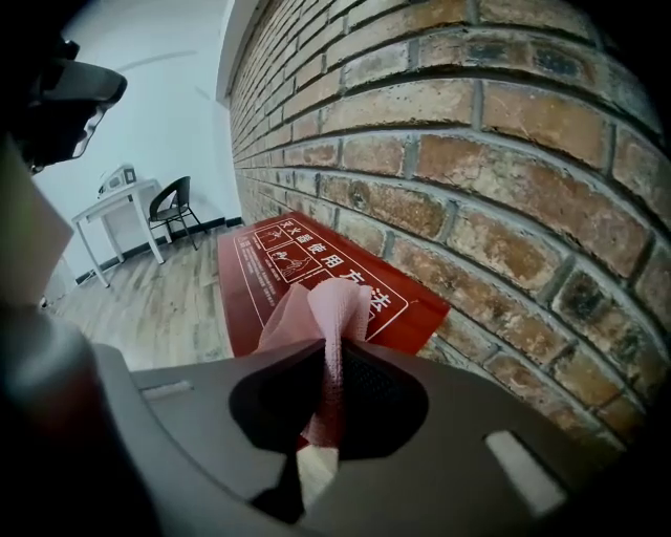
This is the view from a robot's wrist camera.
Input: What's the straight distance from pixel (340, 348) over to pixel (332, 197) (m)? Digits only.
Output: 0.246
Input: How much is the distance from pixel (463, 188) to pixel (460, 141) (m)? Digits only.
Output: 0.044
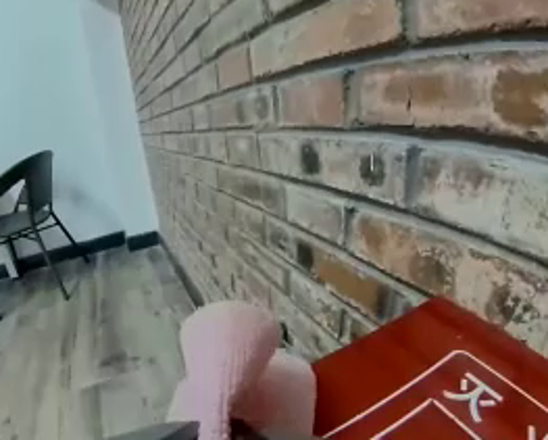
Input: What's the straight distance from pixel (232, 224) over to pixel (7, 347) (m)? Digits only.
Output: 1.094
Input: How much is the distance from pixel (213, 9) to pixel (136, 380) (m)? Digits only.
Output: 0.913
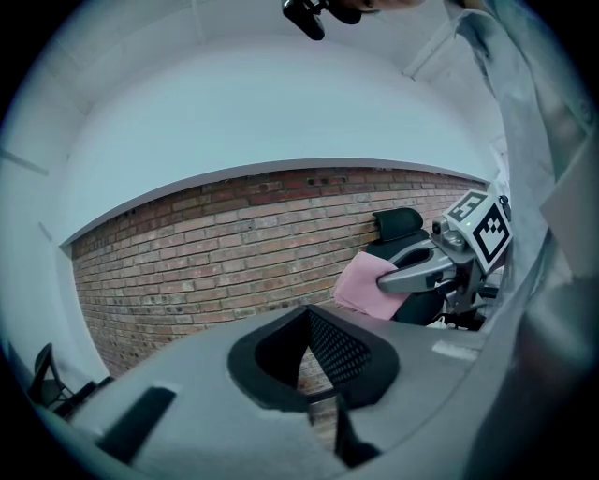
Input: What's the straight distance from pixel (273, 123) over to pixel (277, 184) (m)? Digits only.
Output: 0.297
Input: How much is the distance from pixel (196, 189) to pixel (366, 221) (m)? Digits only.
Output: 0.929
